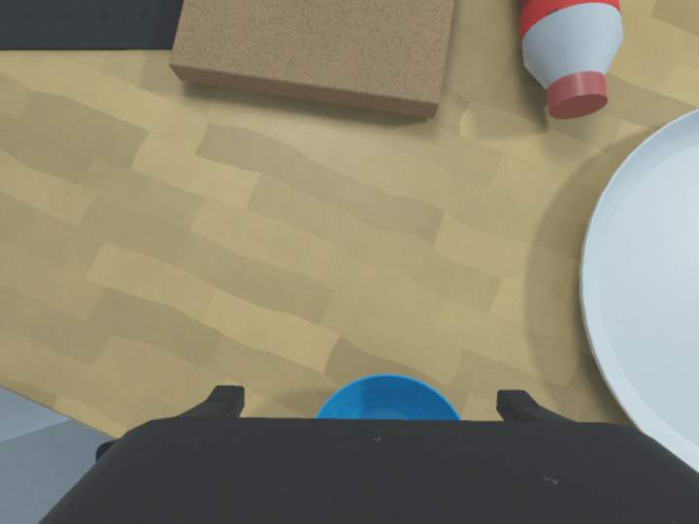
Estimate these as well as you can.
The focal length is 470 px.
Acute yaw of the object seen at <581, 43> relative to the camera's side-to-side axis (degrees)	88°
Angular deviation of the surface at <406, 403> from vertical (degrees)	45°
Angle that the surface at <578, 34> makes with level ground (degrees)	34°
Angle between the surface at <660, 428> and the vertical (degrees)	65°
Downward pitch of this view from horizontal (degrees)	82°
